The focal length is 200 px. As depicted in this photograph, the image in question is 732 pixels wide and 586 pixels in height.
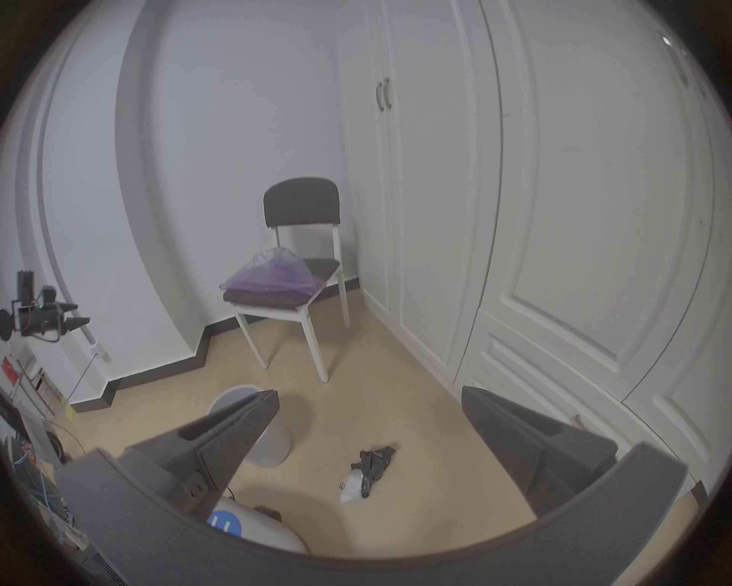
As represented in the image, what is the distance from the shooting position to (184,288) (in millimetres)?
913

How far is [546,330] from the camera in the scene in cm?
31.3

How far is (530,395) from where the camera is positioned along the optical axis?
1.187 feet

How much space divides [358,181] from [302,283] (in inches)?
22.22

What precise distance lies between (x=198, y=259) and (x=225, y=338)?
52.0cm

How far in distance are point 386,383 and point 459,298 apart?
0.490 metres

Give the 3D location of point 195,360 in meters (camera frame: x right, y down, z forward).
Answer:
(-0.943, 0.365, 0.838)

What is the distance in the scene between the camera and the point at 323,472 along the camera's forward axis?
49.6cm

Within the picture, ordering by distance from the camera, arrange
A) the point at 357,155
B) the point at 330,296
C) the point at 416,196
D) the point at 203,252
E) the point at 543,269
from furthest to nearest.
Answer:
the point at 330,296 → the point at 203,252 → the point at 357,155 → the point at 416,196 → the point at 543,269

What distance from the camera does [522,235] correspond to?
12.44 inches

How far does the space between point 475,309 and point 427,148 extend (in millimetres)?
453

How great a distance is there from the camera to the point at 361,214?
0.924 m

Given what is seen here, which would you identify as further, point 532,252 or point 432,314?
point 432,314

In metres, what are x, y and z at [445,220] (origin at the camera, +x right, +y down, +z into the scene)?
(0.211, -0.197, 0.488)

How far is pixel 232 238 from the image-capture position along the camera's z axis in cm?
96.0

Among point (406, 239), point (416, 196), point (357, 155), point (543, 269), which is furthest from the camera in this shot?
point (357, 155)

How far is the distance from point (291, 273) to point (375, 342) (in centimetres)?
56.4

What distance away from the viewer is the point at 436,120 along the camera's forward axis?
37.7 centimetres

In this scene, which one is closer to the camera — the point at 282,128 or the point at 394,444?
the point at 394,444

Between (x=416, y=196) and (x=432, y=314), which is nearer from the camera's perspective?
(x=416, y=196)

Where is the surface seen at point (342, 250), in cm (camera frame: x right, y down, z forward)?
(-16.3, -29.5, 131.4)

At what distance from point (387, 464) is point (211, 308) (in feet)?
4.133

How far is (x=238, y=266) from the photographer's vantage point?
1036 mm
